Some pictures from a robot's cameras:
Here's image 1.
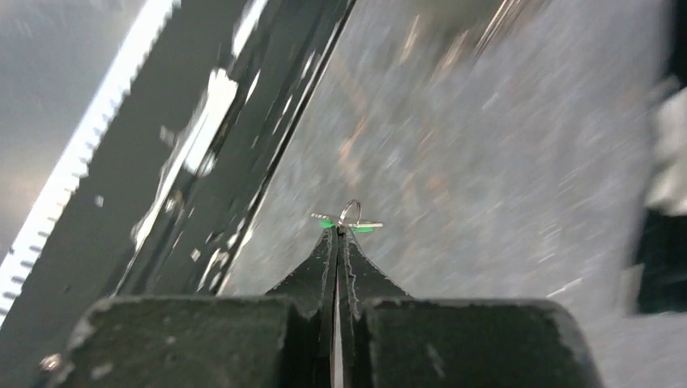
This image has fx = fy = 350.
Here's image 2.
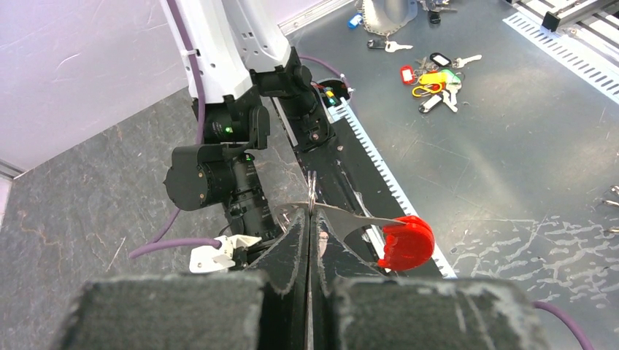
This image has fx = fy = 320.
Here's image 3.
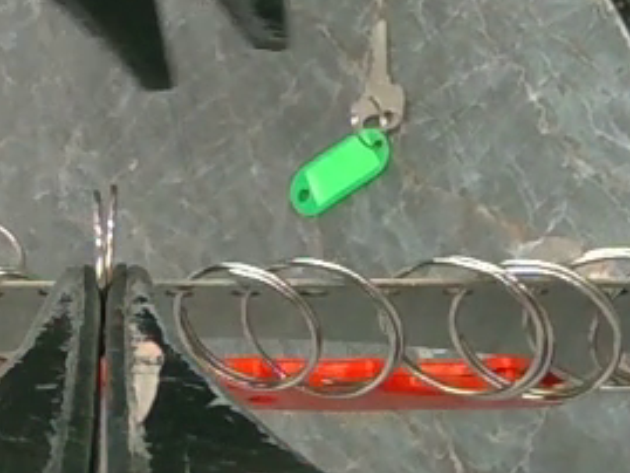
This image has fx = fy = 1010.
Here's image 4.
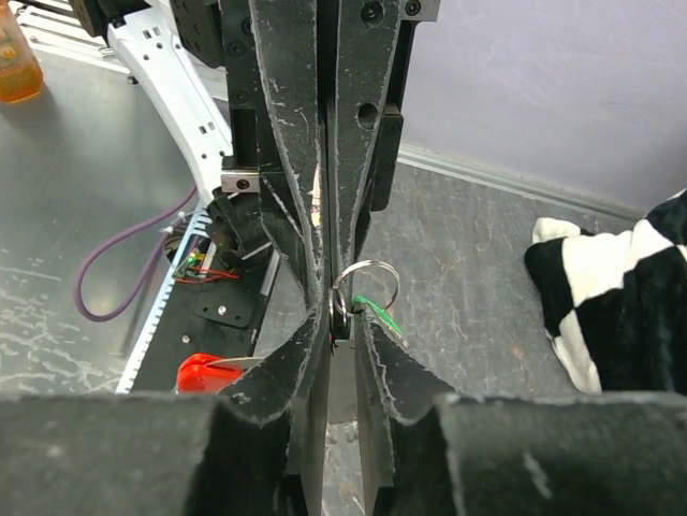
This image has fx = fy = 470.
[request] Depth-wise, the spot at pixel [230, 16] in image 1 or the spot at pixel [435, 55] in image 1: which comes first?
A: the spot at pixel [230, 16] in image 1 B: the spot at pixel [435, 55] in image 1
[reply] A
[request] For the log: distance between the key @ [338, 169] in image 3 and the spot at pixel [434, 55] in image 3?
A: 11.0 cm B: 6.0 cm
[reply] B
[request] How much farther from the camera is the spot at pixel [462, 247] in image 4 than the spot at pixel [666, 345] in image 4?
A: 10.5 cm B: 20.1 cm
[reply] B
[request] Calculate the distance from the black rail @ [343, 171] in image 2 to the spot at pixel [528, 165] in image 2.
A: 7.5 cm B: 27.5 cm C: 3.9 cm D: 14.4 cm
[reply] B
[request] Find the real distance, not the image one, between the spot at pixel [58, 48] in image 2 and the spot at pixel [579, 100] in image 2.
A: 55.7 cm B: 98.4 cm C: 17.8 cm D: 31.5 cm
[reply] B
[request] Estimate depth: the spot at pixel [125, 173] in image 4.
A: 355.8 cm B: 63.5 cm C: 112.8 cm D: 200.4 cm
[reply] B
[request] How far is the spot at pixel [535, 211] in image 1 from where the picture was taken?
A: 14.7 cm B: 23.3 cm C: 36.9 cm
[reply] C
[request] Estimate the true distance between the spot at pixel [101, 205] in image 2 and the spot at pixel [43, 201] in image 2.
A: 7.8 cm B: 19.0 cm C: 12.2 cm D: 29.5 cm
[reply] B
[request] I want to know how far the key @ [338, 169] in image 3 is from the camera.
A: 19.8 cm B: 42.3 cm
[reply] B
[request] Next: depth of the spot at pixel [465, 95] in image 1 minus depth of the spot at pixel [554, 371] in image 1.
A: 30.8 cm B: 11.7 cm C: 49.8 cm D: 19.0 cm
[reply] A
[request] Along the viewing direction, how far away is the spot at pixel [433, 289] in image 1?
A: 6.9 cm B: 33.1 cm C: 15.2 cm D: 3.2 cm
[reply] B
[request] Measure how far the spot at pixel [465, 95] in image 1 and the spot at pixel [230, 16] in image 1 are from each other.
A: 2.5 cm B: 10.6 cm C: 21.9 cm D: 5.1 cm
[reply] C
